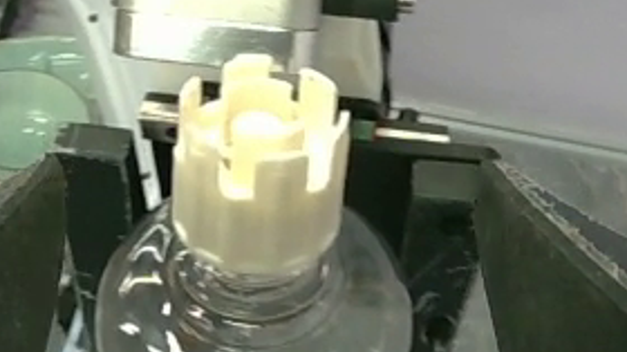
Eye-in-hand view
How far does the camera sit from the cream notched bottle cap at (x=258, y=158) (centimeters)?
Answer:
14.7
Okay, and how long is the cream notched bottle cap at (x=258, y=158) (centimeters)?
Answer:
4.2
What's the minimum gripper opening that fits around the cream notched bottle cap at (x=258, y=158) (centimeters)?
Answer:
3.0
